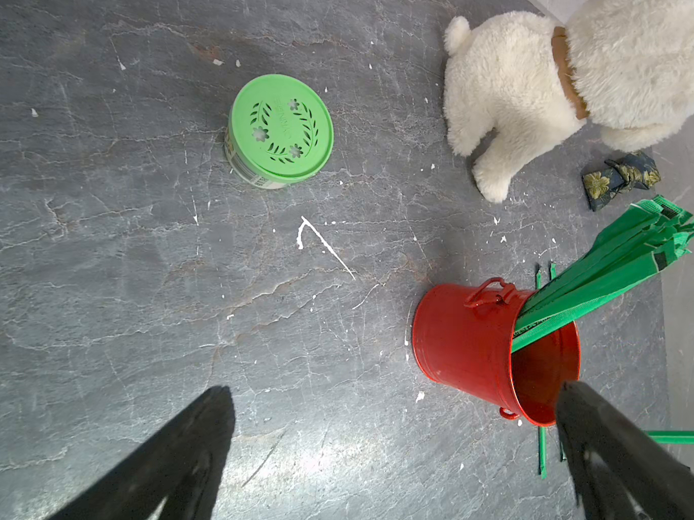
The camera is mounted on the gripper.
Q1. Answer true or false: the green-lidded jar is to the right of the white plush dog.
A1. false

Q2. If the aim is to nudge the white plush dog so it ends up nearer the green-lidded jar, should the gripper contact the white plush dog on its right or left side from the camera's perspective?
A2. right

